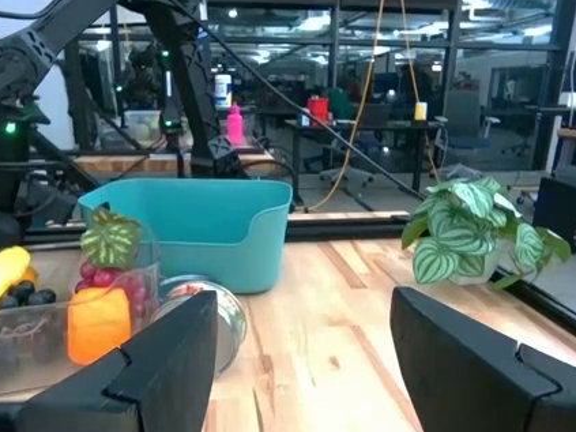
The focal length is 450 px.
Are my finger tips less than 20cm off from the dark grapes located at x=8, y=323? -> nope
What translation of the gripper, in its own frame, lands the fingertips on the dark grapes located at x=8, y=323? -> left: 23.3cm, down: 14.2cm, forward: 22.7cm
